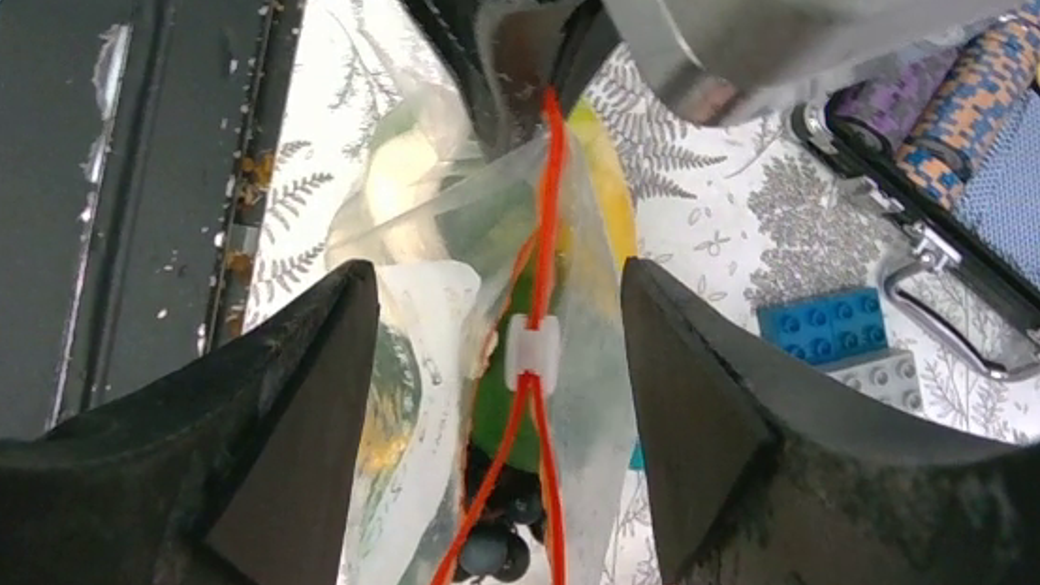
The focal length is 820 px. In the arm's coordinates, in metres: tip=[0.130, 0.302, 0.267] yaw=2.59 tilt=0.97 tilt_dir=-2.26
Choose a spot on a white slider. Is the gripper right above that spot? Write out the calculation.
White slider: pixel (533, 356)
Going straight down, the gripper lands at: (452, 263)
Offset right in the image ~ 0.011 m
Offset up in the image ~ -0.018 m
Image right, in the arm's axes = (cos(yaw), sin(yaw)) = (cos(2.59), sin(2.59)) = (-0.852, 0.524)
Image up, in the arm's axes = (-sin(yaw), cos(yaw)) = (-0.524, -0.852)
Move = offset right * image right + offset up * image up = 0.011 * (-0.852, 0.524) + (-0.018) * (-0.524, -0.852) = (0.000, 0.021) m
New position = tip + move = (0.130, 0.302) + (0.000, 0.021) = (0.130, 0.323) m
Length of the move = sqrt(0.000**2 + 0.021**2) = 0.021 m
Lined up (within 0.02 m)? 0.021 >= 0.02, so no
